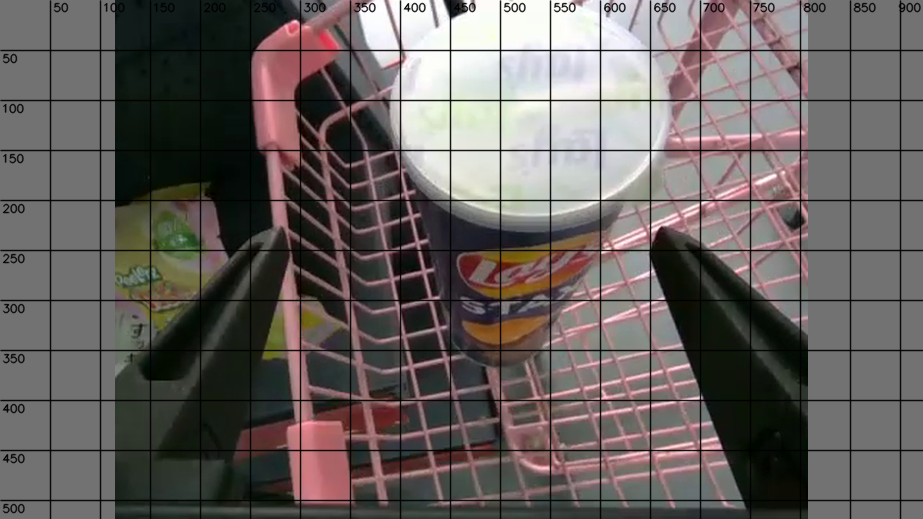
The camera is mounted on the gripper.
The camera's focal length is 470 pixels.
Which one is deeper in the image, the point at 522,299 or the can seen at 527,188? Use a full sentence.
From the camera's viewpoint, the farther of the can seen at 527,188 and the point at 522,299 is the point at 522,299.
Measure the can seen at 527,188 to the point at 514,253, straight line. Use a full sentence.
The real-world distance between the can seen at 527,188 and the point at 514,253 is approximately 0.9 inches.
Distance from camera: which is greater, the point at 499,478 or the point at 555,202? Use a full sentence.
Between the point at 499,478 and the point at 555,202, the object deeper in the scene is the point at 499,478.
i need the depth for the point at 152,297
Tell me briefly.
The point at 152,297 sits 13.3 inches from the camera.
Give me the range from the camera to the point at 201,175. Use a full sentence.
The distance between the lens and the point at 201,175 is 20.3 inches.
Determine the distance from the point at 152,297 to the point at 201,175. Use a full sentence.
The point at 152,297 and the point at 201,175 sit about 8.9 inches from each other.
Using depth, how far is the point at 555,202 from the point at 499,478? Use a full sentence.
The Euclidean distance from the point at 555,202 to the point at 499,478 measures 33.1 inches.
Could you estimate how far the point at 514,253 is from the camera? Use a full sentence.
The camera is separated from the point at 514,253 by 5.0 inches.
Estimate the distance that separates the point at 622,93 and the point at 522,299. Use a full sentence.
Measured point to point, the point at 622,93 and the point at 522,299 are 3.0 inches apart.
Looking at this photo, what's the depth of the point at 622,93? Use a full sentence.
The distance between the lens and the point at 622,93 is 4.6 inches.
